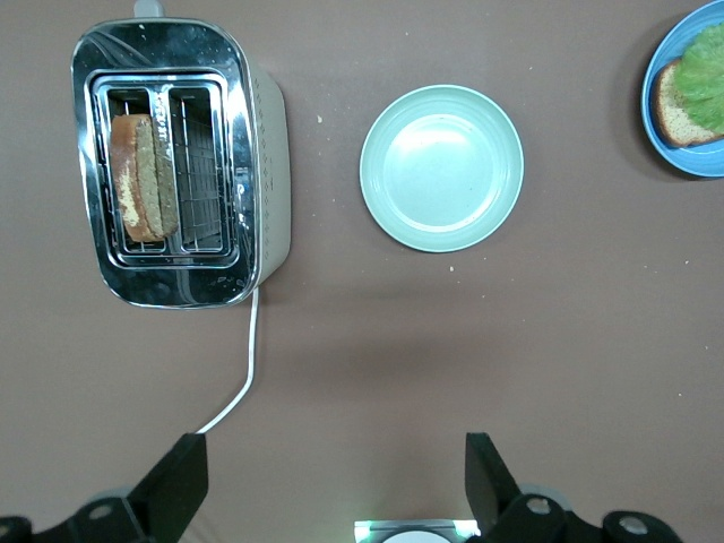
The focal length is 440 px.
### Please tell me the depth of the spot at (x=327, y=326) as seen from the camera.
Approximately 0.596 m

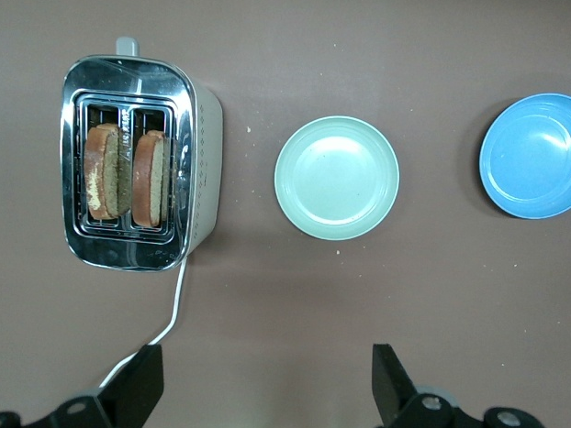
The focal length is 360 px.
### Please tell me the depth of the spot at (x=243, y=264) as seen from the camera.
Approximately 0.616 m

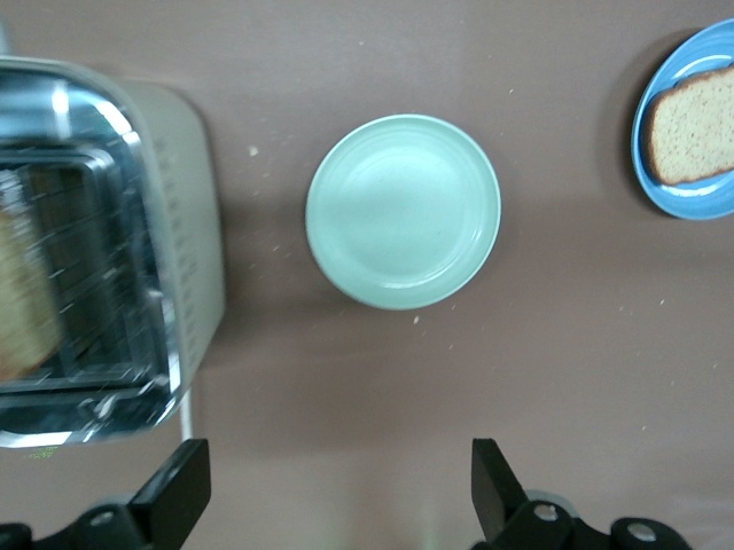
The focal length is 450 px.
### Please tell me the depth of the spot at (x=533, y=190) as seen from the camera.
Approximately 0.481 m

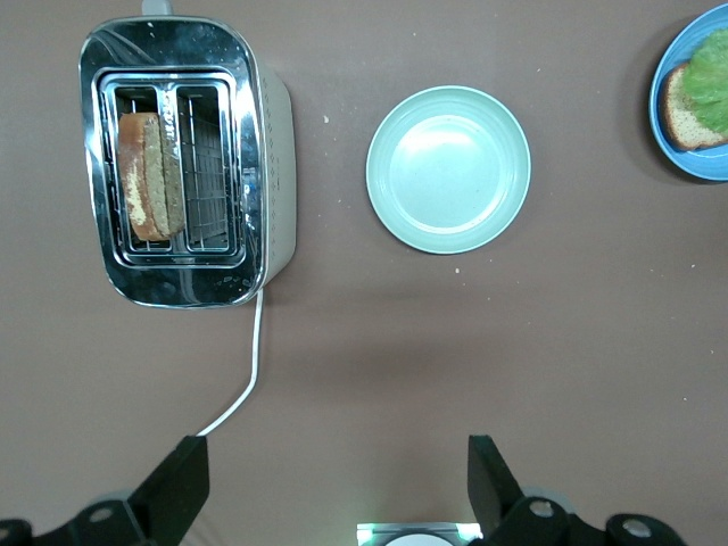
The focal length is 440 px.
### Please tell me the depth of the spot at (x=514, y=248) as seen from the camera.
Approximately 0.573 m

